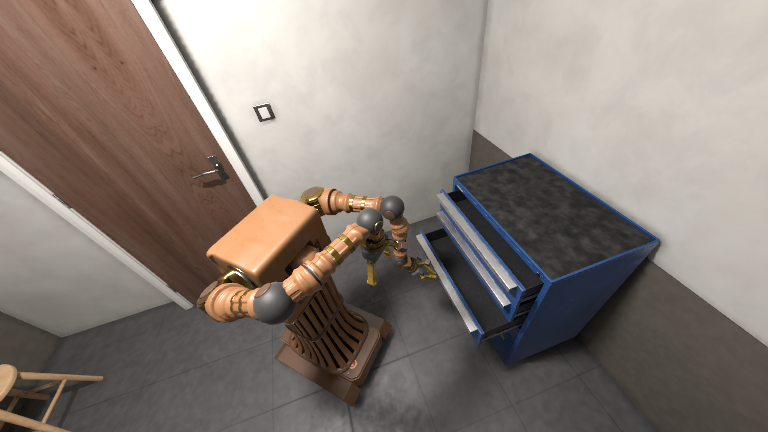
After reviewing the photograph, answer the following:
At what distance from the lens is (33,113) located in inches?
42.76

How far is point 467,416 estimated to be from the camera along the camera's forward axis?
135.5 centimetres

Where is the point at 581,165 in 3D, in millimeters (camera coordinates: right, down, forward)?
(879, -225, 1200)

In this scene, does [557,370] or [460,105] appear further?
[460,105]

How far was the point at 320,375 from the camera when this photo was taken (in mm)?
1457

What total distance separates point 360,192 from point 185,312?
5.178 ft

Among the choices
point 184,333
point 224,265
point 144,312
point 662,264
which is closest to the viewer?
point 224,265

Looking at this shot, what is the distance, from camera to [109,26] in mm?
999

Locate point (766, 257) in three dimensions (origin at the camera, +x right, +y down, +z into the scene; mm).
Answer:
(1054, 114, 743)

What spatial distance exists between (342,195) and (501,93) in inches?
45.55

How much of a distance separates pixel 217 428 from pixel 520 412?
1.59 meters

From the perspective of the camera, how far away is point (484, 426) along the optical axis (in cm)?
131.9

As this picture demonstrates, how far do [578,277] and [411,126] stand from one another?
1249mm

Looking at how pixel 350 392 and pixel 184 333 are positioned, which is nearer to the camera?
pixel 350 392

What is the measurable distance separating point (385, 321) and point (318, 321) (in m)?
0.53

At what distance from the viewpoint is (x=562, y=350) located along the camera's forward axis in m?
1.51

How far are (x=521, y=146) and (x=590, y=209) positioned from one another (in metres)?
0.55

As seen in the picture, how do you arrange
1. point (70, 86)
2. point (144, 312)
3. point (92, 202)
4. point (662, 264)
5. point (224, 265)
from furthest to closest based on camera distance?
1. point (144, 312)
2. point (92, 202)
3. point (70, 86)
4. point (662, 264)
5. point (224, 265)

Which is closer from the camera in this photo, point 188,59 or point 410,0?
point 188,59

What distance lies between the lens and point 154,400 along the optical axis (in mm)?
1594

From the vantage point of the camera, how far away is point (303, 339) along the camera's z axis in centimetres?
133.1

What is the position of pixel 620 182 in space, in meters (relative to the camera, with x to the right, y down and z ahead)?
(0.930, -0.132, 1.060)

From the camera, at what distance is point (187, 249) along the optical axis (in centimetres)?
171.1
